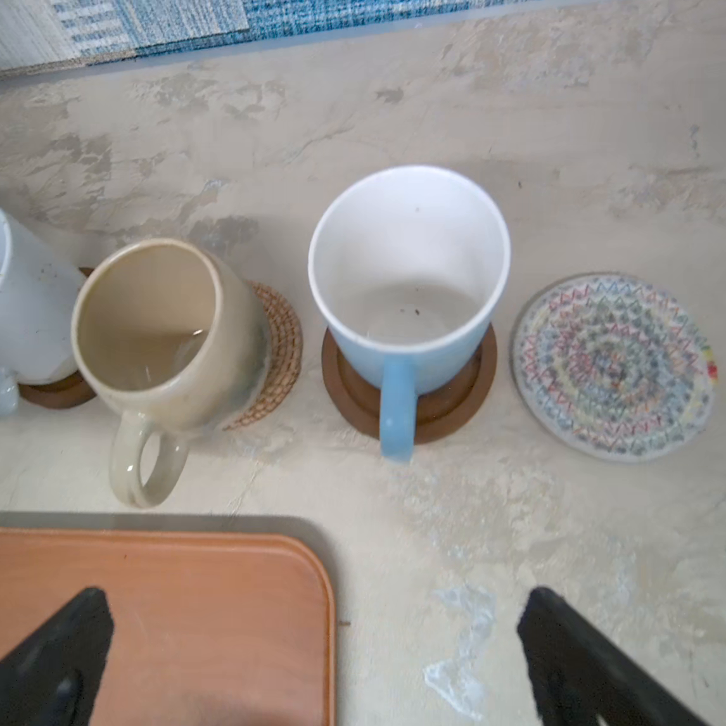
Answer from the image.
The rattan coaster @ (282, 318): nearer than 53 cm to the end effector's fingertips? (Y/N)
Y

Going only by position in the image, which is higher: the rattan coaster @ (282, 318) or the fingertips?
the rattan coaster @ (282, 318)

